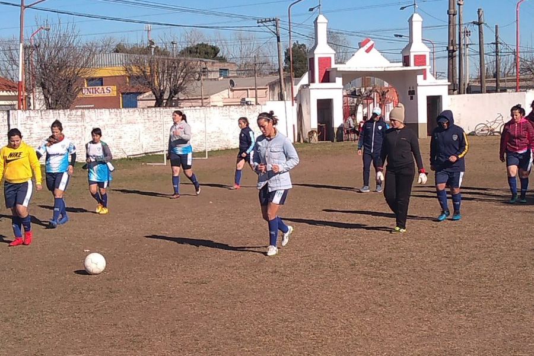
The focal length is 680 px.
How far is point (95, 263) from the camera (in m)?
8.516
